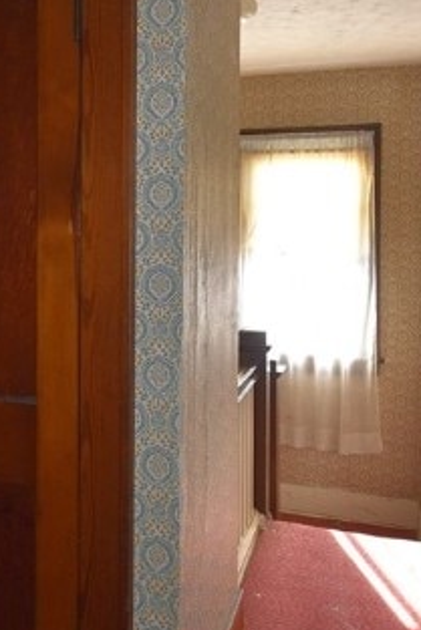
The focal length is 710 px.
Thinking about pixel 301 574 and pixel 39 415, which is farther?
pixel 301 574

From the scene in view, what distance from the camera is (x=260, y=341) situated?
3.25 m

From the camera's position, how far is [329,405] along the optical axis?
4.65 m

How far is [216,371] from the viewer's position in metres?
1.96

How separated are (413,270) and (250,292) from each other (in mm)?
1008

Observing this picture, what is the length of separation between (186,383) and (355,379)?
10.4ft

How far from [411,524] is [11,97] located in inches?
151

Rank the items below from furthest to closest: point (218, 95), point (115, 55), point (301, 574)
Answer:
point (301, 574)
point (218, 95)
point (115, 55)

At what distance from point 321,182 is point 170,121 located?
3197mm

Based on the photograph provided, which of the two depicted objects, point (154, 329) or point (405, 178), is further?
point (405, 178)

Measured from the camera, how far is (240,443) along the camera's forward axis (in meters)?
2.75

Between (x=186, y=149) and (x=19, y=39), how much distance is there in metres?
0.50

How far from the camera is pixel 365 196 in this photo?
4496mm

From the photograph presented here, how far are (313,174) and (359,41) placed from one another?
0.97 meters

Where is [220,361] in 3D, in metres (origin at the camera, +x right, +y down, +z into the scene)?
(0.02, 0.12, 2.02)

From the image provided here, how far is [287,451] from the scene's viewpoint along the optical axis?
4.84 metres

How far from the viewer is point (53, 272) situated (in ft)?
5.20

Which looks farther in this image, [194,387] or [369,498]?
[369,498]

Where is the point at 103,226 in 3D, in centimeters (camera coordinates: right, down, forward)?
(-24, -20, 153)

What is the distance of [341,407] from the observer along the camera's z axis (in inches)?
181

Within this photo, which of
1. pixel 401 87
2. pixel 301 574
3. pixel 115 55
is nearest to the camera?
pixel 115 55

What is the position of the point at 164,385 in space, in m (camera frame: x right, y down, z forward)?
(-0.10, 0.14, 1.55)

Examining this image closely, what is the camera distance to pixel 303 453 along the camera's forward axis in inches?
189
